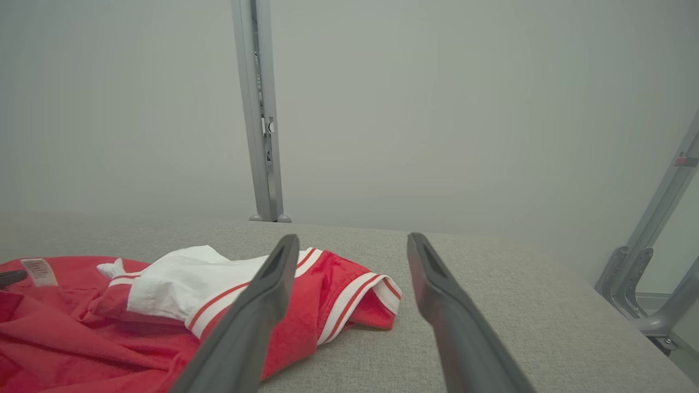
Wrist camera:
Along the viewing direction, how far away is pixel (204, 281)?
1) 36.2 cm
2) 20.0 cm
2)
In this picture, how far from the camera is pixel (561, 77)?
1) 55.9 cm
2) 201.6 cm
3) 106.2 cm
1)
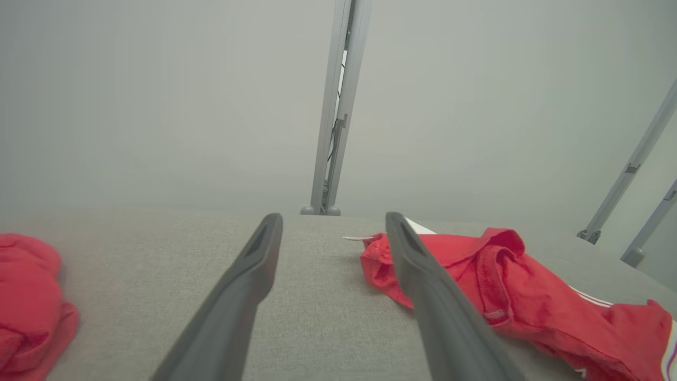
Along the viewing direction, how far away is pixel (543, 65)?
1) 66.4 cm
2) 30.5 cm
1)
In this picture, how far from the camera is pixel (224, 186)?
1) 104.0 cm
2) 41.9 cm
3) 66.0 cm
3)
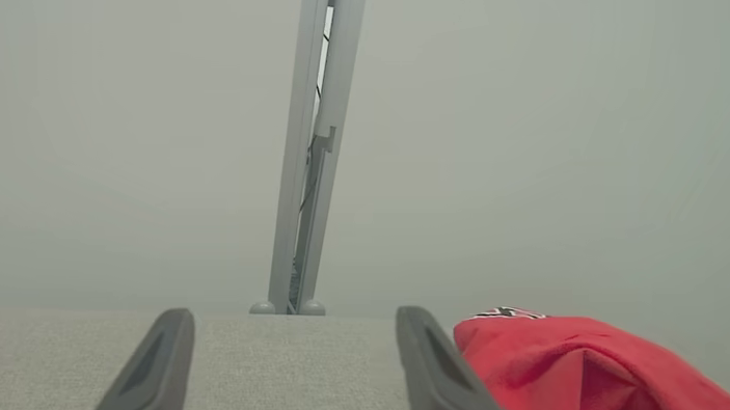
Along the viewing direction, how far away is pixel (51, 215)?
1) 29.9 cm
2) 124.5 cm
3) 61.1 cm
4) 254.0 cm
3)
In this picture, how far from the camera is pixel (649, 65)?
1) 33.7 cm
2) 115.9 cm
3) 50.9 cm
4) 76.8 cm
4)
